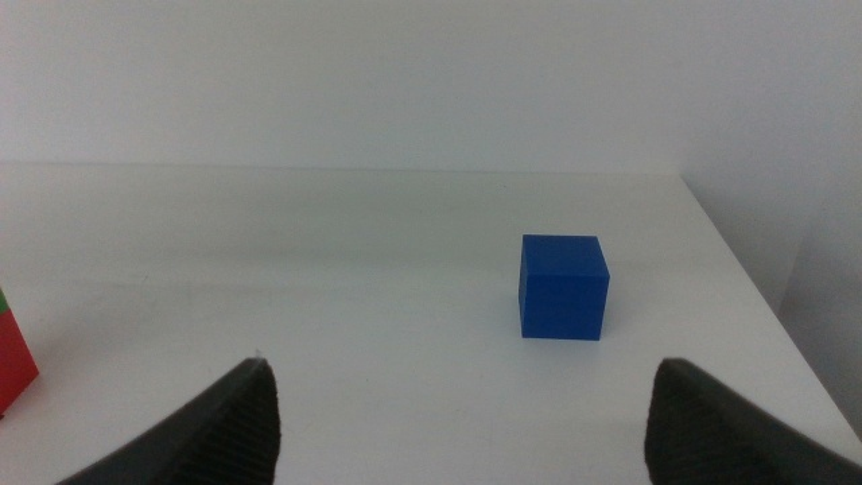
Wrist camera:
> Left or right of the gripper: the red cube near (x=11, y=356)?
Left.
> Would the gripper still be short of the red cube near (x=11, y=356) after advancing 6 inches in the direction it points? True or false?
True.
